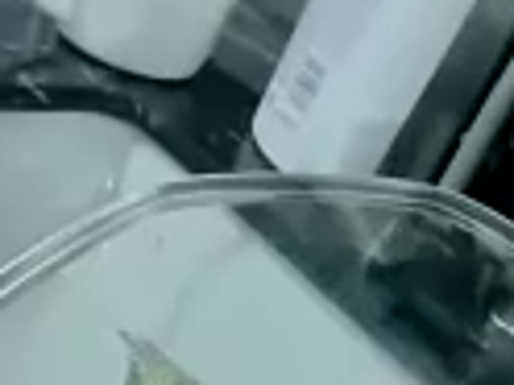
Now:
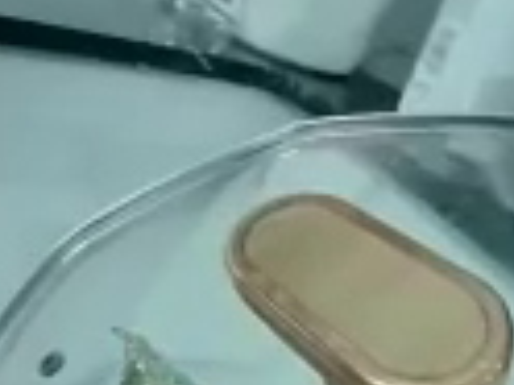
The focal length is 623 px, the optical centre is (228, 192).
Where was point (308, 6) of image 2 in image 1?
[151, 9]
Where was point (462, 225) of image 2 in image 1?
[339, 296]
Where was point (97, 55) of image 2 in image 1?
out of view
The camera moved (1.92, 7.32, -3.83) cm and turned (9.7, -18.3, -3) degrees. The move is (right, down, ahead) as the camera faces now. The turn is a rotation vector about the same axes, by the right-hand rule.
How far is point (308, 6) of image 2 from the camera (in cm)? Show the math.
Same point in image 1: (151, 9)
Lens distortion: too large to triangulate
Depth by eye ≈ 36.6 cm
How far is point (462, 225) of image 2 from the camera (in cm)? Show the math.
Same point in image 1: (339, 296)
Lens distortion: too large to triangulate
Depth by eye ≈ 25.3 cm
